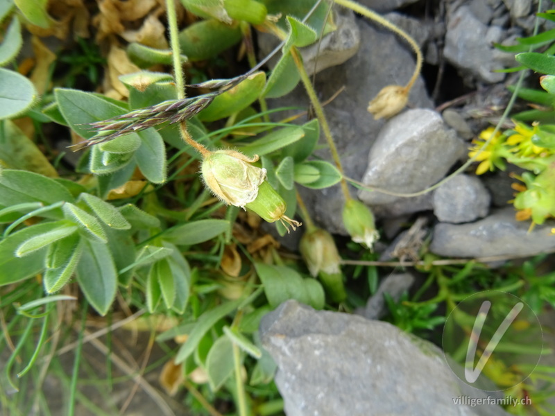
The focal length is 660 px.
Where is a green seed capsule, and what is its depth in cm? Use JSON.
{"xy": [244, 186], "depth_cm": 7.9}
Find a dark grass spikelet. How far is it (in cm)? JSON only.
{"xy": [158, 113], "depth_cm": 7.8}
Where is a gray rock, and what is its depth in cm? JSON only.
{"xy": [353, 111], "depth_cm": 10.7}
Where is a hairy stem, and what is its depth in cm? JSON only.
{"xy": [321, 118], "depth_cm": 9.6}
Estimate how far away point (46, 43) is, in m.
0.10
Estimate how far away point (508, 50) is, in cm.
9.5
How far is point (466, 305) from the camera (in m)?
0.11
